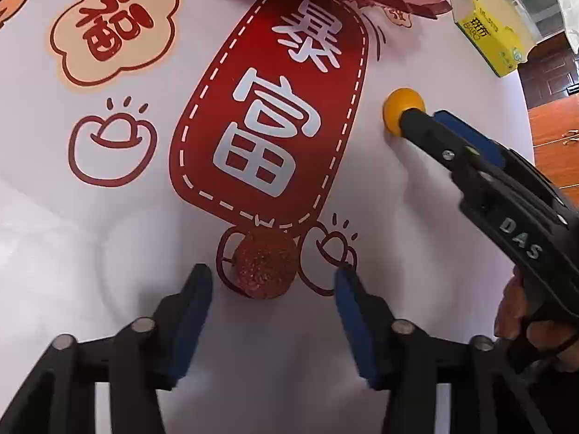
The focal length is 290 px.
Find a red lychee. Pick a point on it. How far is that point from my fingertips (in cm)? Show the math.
Where the fingertips would meet: pixel (269, 273), depth ≈ 13.1 cm
Red lychee: pixel (265, 270), depth ≈ 11.7 cm
Forward = object depth - fingertip depth = 11.7 - 13.1 = -1.4 cm
Right of the fingertips ≈ -0.2 cm
Down from the fingertips ≈ -0.5 cm
Distance = √(forward² + right² + down²) = √((-1.4)² + (-0.2)² + (-0.5)²) = 1.5 cm
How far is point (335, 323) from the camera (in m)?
0.156
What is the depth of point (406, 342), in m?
0.066
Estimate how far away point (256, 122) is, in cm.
15.4
